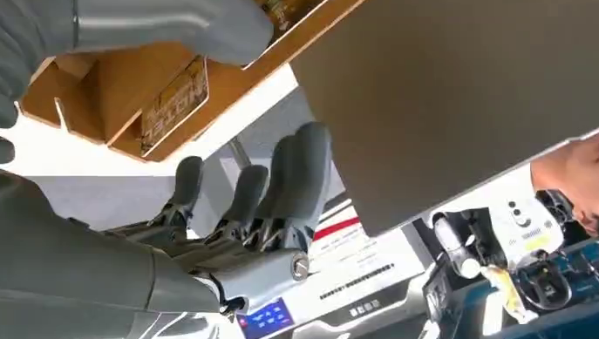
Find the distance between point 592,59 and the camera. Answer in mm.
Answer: It's 219 millimeters away.
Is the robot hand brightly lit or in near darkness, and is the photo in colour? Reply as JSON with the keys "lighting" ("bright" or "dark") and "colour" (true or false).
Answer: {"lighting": "bright", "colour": true}
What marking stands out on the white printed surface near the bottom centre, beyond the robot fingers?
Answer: A red stripe
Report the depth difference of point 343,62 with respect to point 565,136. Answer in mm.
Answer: 82 millimeters behind.
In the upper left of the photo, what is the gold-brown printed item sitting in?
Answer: The gold-brown printed item is in a brown, wood-coloured compartmented box.
